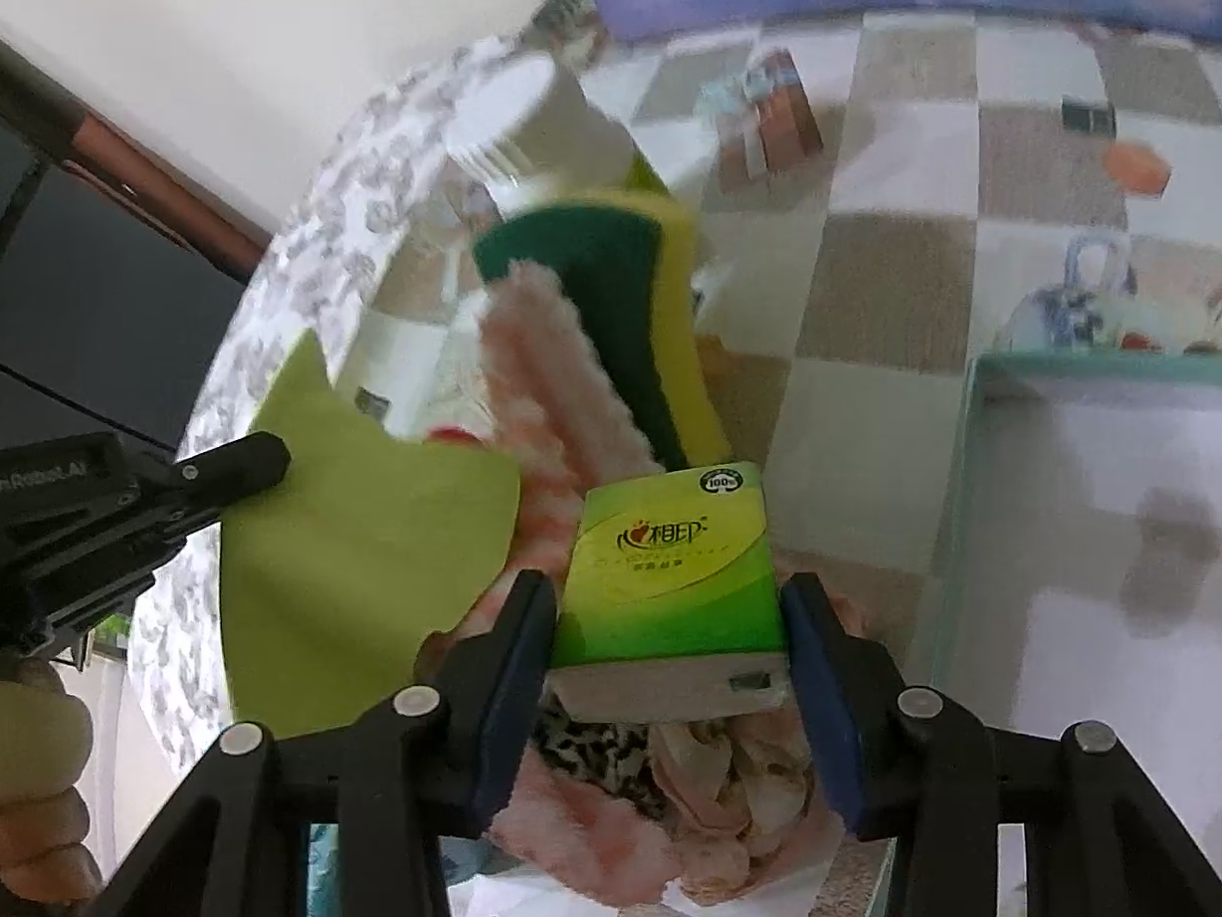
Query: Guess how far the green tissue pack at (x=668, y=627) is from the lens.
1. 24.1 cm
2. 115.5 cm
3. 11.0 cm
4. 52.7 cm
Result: 3. 11.0 cm
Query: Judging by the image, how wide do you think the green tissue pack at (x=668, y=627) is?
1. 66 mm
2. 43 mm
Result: 2. 43 mm
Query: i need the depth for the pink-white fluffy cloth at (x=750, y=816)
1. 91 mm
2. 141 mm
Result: 2. 141 mm
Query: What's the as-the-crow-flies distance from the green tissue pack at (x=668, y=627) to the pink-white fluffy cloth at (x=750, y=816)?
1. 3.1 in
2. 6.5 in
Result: 1. 3.1 in
